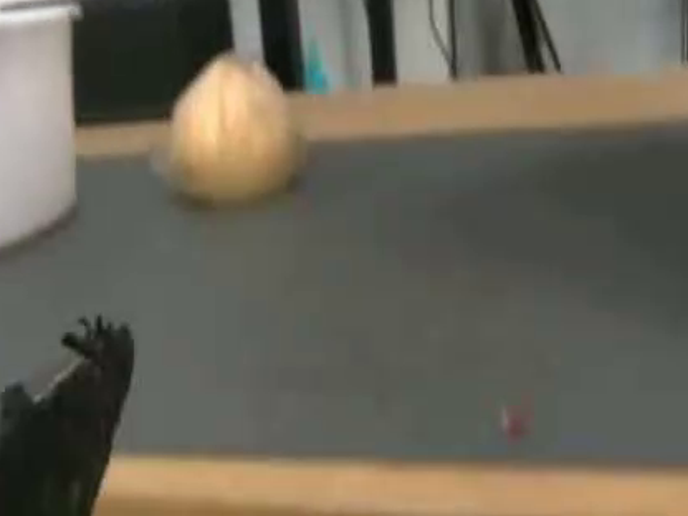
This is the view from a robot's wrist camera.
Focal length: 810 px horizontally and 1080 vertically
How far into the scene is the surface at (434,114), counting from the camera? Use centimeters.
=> Roughly 68.9 centimeters.
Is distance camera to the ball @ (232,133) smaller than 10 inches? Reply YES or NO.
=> NO
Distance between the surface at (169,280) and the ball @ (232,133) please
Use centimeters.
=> Estimated: 10.5 centimeters.
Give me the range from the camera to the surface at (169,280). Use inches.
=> That's 15.8 inches.
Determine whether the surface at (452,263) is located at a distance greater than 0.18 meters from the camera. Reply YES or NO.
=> YES
